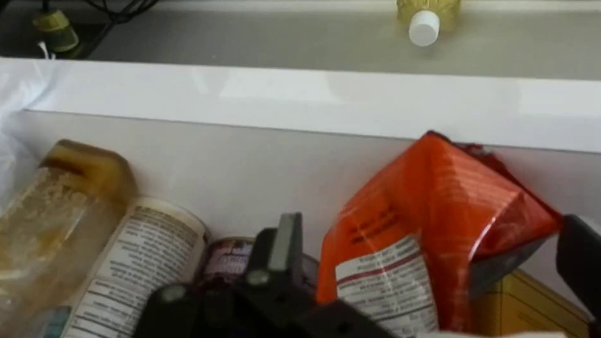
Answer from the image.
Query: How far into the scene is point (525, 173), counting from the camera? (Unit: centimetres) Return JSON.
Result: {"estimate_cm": 17.9}
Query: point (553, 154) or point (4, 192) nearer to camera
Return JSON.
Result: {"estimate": "point (553, 154)"}
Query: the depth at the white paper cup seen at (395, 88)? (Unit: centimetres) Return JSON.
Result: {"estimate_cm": null}
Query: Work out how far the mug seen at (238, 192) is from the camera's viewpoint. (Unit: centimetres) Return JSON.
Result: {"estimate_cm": null}
